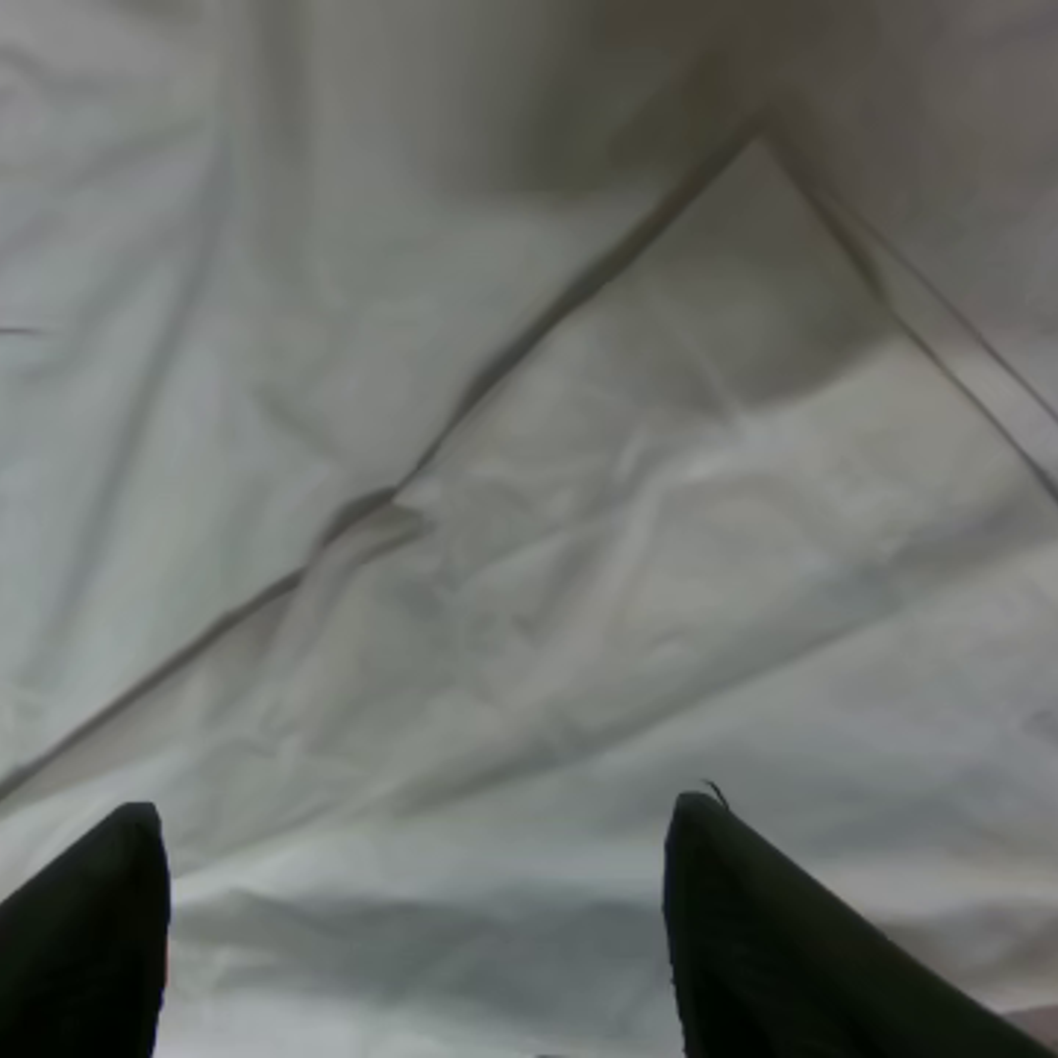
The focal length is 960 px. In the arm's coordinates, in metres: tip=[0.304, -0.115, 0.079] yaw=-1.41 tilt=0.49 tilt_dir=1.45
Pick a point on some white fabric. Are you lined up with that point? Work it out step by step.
White fabric: pixel (48, 292)
Going straight down, the gripper lands at: (645, 583)
Error right in the picture ≈ -0.146 m
Error up in the picture ≈ 0.048 m
Picture right, in the arm's axes = (cos(yaw), sin(yaw)) = (cos(-1.41), sin(-1.41)) = (0.160, -0.987)
Picture up, in the arm's axes = (-sin(yaw), cos(yaw)) = (0.987, 0.160)
Move = error right * picture right + error up * picture up = -0.146 * (0.160, -0.987) + 0.048 * (0.987, 0.160) = (0.024, 0.152) m
Target = tip + move = (0.304, -0.115) + (0.024, 0.152) = (0.328, 0.037) m
Distance to move = sqrt(0.024^2 + 0.152^2) = 0.154 m
Lined up (within 0.02 m)? 0.154 >= 0.02, so no
